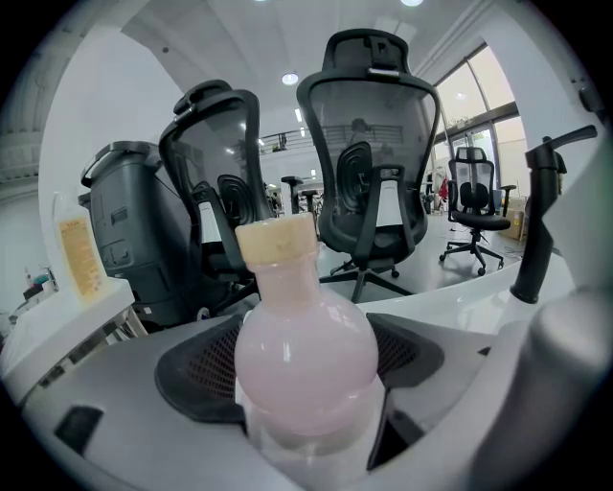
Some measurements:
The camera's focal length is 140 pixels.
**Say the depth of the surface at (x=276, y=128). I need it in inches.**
184.1 inches

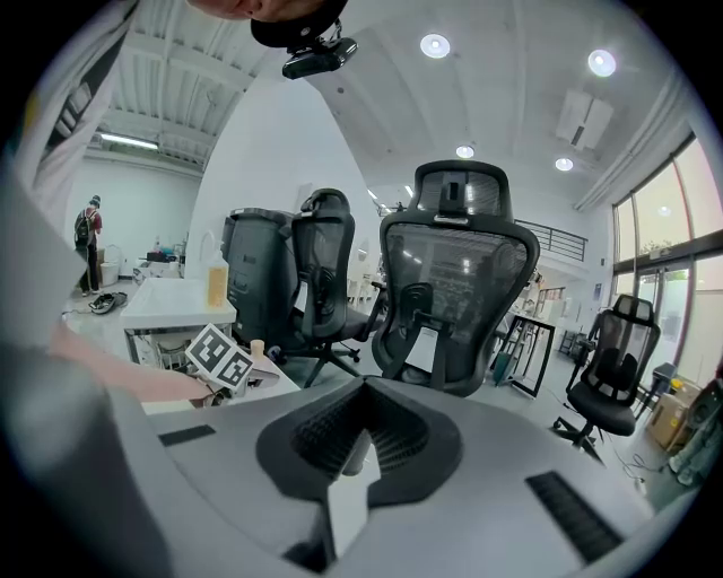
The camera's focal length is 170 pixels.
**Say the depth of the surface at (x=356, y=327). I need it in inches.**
37.6 inches

